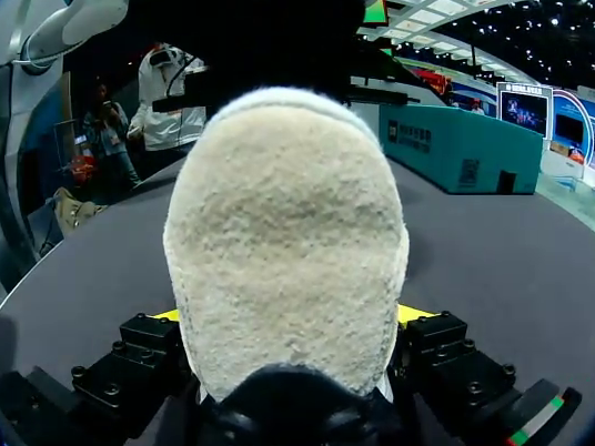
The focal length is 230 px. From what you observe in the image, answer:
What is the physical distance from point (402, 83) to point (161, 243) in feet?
9.387

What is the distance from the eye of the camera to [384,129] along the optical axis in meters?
0.575

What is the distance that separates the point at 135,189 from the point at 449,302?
57.5 centimetres

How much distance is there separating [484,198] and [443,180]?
3.40 inches

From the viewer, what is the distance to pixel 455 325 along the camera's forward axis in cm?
6.4

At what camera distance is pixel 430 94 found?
2.194 meters

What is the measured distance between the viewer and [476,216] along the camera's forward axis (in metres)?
0.253

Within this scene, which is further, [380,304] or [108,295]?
[108,295]

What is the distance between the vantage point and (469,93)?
11.660 ft

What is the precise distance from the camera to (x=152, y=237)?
23.8 centimetres

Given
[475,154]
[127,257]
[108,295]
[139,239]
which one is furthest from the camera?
[475,154]

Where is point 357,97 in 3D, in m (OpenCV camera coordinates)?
(0.031, -0.064, 0.105)

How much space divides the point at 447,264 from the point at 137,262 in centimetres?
29.4

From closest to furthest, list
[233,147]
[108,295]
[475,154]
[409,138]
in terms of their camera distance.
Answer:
[233,147] < [108,295] < [475,154] < [409,138]

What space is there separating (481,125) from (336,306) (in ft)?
1.306

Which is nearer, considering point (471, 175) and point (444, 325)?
point (444, 325)

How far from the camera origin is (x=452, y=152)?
0.306 metres

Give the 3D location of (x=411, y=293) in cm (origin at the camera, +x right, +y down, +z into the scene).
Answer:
(8.3, 5.1, 15.2)

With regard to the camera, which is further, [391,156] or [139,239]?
[391,156]

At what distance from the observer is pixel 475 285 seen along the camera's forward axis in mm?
147

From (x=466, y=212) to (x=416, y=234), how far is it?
122 millimetres

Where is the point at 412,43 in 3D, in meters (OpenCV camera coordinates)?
(2.556, -3.930, 3.600)

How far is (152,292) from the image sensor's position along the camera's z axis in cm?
15.9
